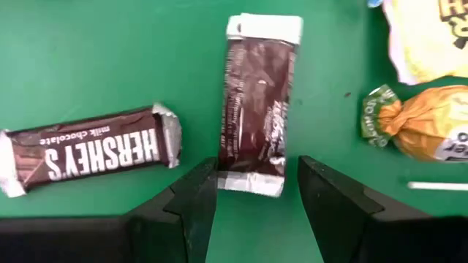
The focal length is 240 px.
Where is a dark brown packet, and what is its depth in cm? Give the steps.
Position in the image: (255, 102)
Opposite edges: (245, 191), (266, 15)
Apparent span = sqrt((266 - 245)^2 + (191 - 15)^2) = 177 px
Real span ≈ 7.5 cm
Distance from the camera = focal length * real span / apparent span = 240 * 7.5 / 177 = 10.2 cm
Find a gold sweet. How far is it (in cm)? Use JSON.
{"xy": [423, 125], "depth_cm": 9.4}
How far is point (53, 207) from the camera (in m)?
0.116
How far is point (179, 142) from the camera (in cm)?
10.7
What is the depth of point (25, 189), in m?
0.110
